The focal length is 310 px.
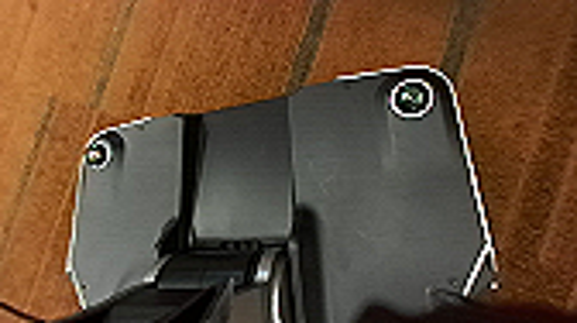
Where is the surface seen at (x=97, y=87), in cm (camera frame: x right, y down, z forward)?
(-59.4, -23.1, 97.0)

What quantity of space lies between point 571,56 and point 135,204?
86.7 cm

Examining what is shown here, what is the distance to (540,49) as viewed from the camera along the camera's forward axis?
62.8 cm

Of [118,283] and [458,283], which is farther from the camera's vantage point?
[118,283]

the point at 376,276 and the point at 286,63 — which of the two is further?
the point at 286,63

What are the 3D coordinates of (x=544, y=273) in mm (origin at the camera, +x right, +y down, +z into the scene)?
(486, 213, 586)

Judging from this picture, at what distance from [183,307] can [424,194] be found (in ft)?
1.14

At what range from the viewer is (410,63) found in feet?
2.28

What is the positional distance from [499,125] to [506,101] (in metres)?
0.05

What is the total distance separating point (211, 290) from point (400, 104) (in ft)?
1.19

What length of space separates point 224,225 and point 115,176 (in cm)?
22.2

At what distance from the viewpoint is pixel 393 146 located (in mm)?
412

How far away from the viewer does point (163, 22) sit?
3.025 ft

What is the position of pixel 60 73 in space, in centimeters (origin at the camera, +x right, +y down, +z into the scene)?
(-75.9, -29.2, 103.2)

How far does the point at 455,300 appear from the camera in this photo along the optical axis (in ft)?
1.12

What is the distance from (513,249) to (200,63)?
85.2 cm

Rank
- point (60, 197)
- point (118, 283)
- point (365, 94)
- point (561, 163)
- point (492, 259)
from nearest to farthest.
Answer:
point (492, 259)
point (365, 94)
point (118, 283)
point (561, 163)
point (60, 197)

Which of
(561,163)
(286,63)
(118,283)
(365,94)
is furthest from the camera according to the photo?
(286,63)

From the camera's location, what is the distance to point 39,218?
98.1 centimetres

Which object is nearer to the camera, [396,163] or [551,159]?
[396,163]

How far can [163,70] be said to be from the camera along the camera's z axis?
89.9cm

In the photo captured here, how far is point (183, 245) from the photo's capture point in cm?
48.8

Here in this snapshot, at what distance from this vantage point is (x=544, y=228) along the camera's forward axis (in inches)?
23.36
